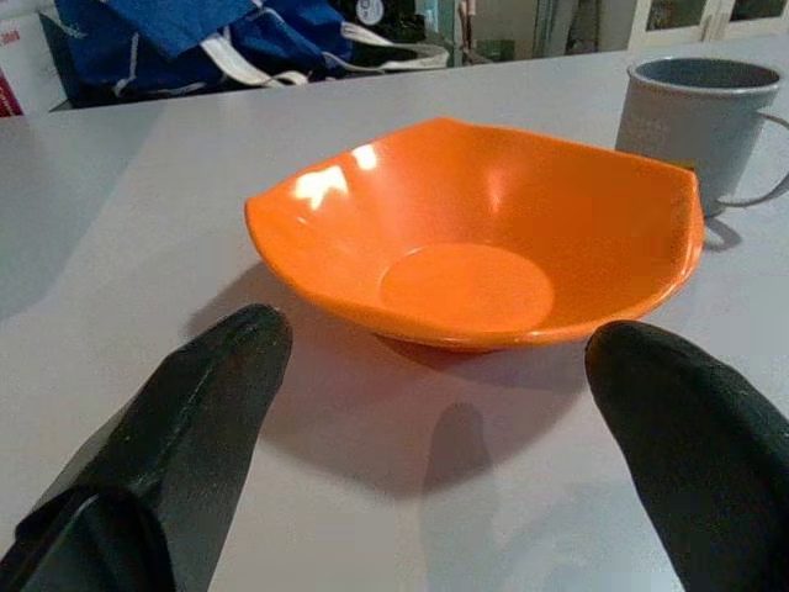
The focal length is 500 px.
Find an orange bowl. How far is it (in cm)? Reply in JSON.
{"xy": [475, 234], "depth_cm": 28.8}
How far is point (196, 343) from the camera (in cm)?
8.0
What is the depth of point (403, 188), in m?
0.285
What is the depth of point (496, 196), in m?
0.288
